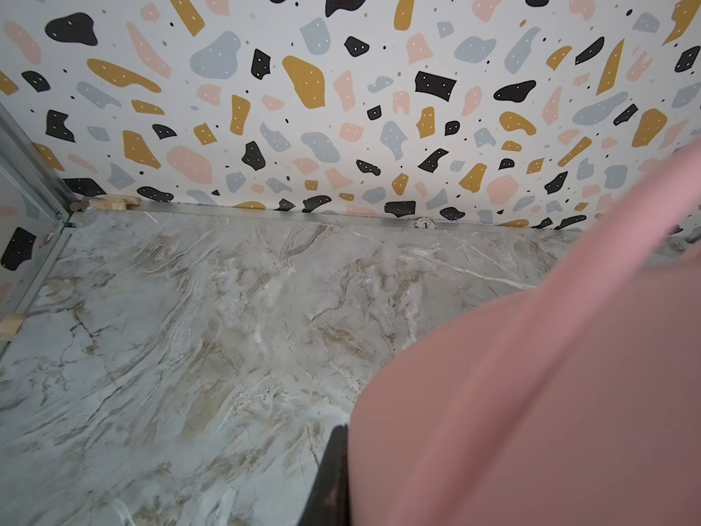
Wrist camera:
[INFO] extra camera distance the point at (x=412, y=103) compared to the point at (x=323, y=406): 5.8 cm
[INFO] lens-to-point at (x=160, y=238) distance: 43.5 cm
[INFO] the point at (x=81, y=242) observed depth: 41.8 cm
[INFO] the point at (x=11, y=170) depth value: 39.7 cm
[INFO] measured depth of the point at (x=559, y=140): 43.9 cm
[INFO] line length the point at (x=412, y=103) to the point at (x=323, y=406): 37.2 cm
